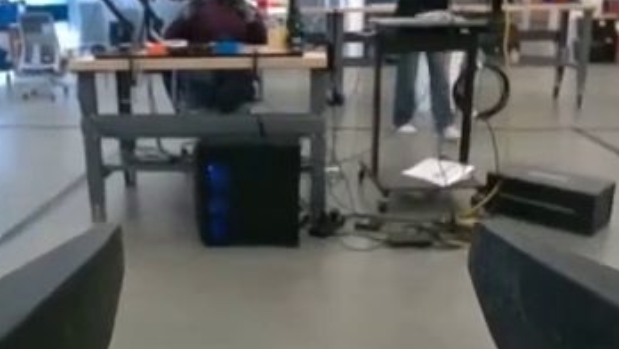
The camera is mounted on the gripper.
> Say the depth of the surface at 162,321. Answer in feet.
7ft
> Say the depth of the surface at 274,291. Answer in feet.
7ft
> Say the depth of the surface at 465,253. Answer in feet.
9ft
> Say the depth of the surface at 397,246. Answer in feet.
9ft
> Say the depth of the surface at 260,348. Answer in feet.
6ft
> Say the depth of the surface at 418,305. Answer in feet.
7ft
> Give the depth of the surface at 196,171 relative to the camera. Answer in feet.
8ft
